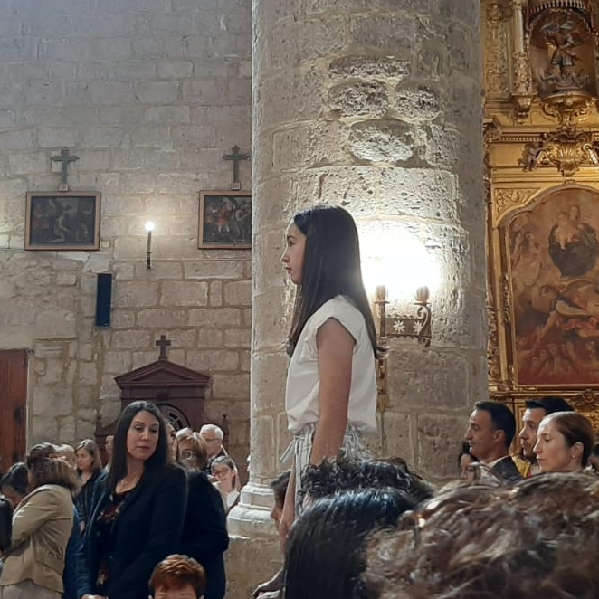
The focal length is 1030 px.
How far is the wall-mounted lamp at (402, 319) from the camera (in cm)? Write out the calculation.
Edge pixels: (380, 285), (380, 345)
True size: about 27.2 cm
Size in pixels = 345 - 285 = 60 px
Depth = focal length * true size / size in pixels = 1030 * 27.2 / 60 = 466.9 cm
